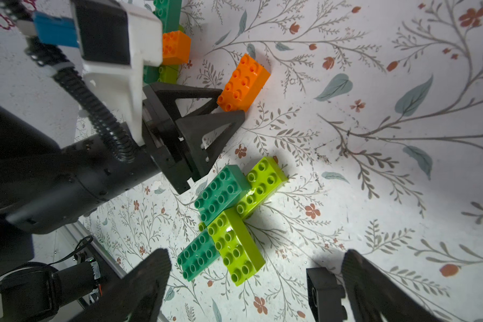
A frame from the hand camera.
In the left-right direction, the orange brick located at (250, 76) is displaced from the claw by 0.3 inches left.
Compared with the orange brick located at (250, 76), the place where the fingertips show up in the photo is lower.
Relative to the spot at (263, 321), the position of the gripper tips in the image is higher.
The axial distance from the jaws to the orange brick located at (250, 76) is 6.2 inches.
